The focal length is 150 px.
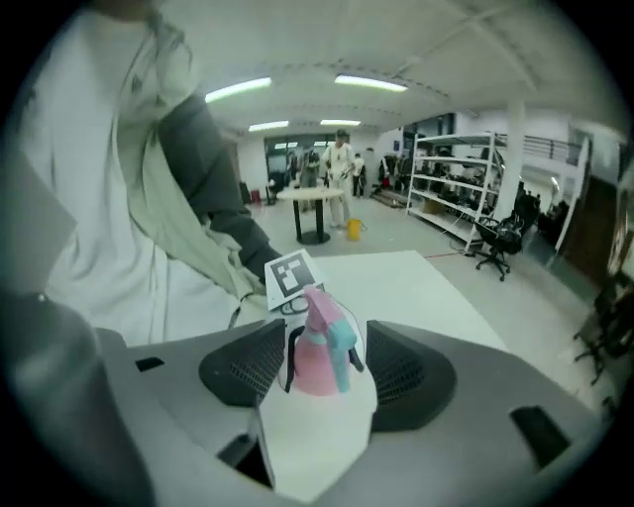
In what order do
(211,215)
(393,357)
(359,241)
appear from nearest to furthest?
(393,357) → (211,215) → (359,241)

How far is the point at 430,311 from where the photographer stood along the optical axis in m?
0.306

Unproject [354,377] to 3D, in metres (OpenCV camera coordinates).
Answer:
(0.059, 0.217, 0.207)

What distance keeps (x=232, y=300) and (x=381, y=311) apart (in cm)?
33.7

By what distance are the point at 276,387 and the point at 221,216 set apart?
0.316 meters

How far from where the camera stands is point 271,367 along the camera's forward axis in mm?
76

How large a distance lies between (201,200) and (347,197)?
94.07 inches

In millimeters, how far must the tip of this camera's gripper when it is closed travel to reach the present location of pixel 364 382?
210

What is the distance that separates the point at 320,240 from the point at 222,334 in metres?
2.237

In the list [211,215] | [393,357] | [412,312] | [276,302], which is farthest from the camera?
[412,312]

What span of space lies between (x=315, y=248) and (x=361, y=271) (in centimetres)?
174.5

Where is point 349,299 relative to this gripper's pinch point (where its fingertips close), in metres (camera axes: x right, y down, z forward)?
(0.082, 0.071, 0.256)

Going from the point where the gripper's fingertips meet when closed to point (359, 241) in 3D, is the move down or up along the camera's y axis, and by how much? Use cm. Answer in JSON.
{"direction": "up", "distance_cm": 19.7}

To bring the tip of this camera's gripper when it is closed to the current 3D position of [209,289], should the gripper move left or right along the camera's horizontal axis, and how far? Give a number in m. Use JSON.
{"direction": "left", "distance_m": 0.186}

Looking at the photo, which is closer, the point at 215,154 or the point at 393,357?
the point at 393,357

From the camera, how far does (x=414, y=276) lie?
414 millimetres

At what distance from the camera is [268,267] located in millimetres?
215

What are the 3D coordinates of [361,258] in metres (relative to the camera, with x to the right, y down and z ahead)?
(0.144, 0.030, 0.508)

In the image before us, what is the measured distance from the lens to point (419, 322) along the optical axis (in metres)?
0.287

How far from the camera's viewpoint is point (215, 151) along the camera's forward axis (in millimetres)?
214

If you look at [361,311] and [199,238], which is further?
[361,311]

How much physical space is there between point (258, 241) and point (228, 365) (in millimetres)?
258

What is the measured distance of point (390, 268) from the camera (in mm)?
454

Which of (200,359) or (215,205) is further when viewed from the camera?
(215,205)

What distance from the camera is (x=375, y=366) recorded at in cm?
7.5

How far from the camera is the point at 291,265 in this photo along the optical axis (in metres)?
0.222

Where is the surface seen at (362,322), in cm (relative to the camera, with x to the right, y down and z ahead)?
(9.3, 15.8, 30.4)
